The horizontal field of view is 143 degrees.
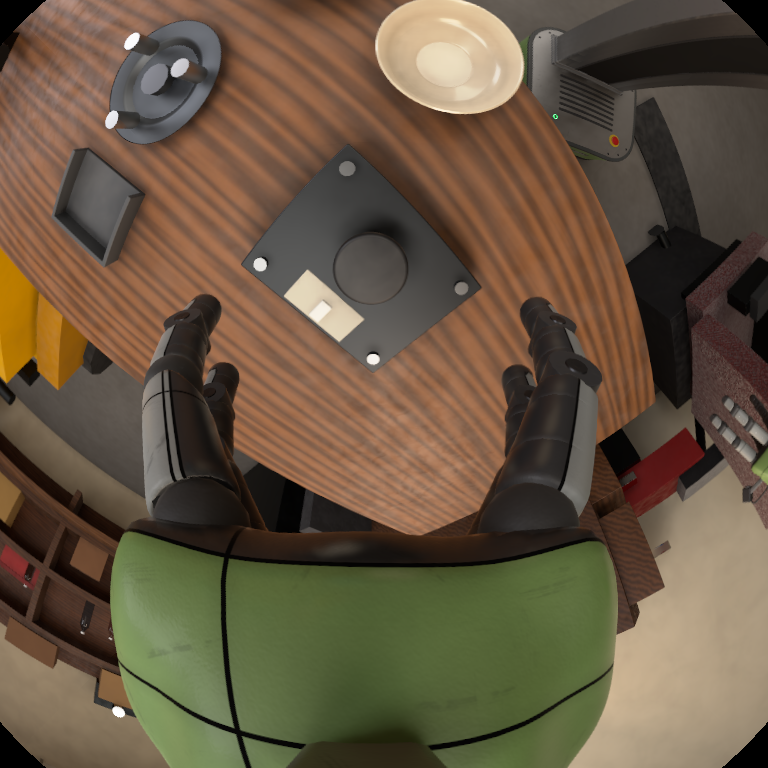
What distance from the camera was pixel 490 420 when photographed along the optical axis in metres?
0.54

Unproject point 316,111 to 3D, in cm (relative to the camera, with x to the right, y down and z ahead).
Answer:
(-7.5, -30.1, 24.1)

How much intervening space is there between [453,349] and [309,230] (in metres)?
0.26

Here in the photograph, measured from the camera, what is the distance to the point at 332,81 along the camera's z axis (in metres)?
0.22

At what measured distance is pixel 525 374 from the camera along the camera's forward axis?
13.7 centimetres

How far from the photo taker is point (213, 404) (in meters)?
0.11

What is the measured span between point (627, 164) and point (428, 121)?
137.4cm

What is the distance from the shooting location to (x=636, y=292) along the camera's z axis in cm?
101.2

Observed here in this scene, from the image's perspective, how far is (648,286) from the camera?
0.97m

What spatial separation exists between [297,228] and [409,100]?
19.6 centimetres

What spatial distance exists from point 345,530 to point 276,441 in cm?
98.4

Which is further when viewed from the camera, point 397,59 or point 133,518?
point 133,518

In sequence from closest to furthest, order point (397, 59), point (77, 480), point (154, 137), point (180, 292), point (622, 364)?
point (397, 59)
point (154, 137)
point (180, 292)
point (622, 364)
point (77, 480)

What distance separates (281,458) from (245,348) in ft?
0.86

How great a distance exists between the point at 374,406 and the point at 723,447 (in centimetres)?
152.0

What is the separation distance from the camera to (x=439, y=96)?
0.732 feet

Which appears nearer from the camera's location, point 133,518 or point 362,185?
point 362,185

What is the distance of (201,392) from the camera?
8.0cm

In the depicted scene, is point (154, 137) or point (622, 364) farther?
point (622, 364)

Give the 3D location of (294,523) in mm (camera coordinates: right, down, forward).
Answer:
(-437, 682, 1359)

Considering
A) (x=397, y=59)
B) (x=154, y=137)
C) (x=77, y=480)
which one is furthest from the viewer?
(x=77, y=480)

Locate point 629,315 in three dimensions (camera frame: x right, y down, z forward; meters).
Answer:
(0.418, -0.117, 0.400)

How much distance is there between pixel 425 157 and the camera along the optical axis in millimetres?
281
